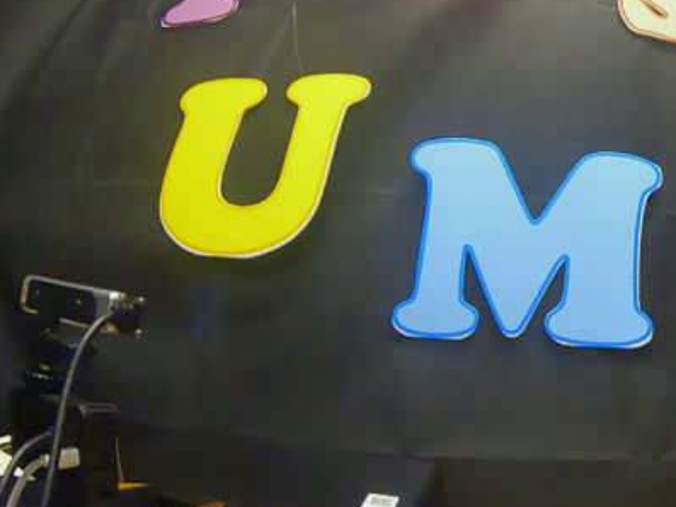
which of the point at <533, 494> and the point at <331, 196> does the camera see from farther away -> The point at <331, 196>
Less than 200 centimeters between the lens and the point at <341, 43>? Return a boolean. -> True
Judge whether the point at <656, 398> lies more than 25 centimeters away from the camera. Return a boolean. -> True
Need depth of the point at <578, 375> from the camera. -> ~59.9 centimeters
Please tell me the depth of the point at <193, 262> as seen from the camera. -> ~78.0 centimeters
